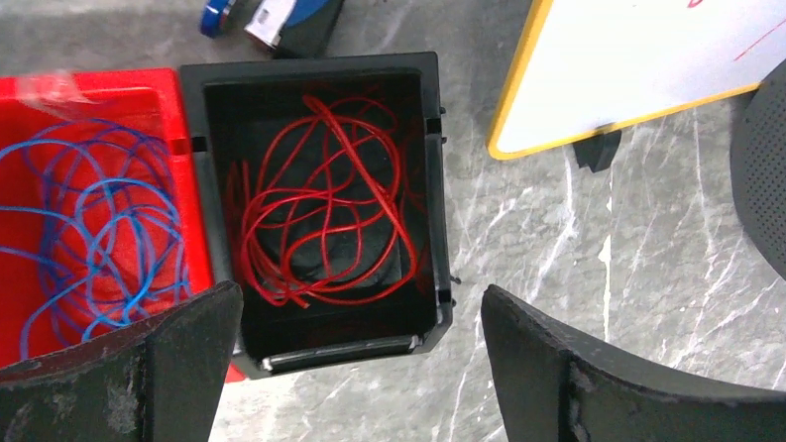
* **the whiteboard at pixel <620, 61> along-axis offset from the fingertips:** 13.1 cm.
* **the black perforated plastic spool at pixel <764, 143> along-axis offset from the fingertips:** 16.6 cm.
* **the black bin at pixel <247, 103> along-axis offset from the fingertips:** 11.7 cm.
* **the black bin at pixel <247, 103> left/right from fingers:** Left: 6.3 cm.
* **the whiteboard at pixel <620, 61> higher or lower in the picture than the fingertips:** Higher.
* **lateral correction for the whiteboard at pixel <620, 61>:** Right.
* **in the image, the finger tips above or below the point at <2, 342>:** Above.
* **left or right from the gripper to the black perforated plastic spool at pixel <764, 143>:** Right.
